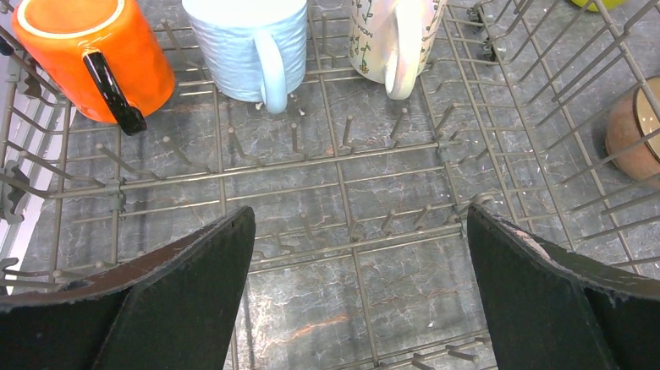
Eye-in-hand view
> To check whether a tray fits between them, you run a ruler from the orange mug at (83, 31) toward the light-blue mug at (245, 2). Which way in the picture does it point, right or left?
Right.
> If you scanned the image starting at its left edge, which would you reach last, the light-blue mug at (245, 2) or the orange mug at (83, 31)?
The light-blue mug.
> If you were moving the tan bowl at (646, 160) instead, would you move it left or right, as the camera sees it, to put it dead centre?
Left.
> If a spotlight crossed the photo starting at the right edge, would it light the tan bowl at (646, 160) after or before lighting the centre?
Before.
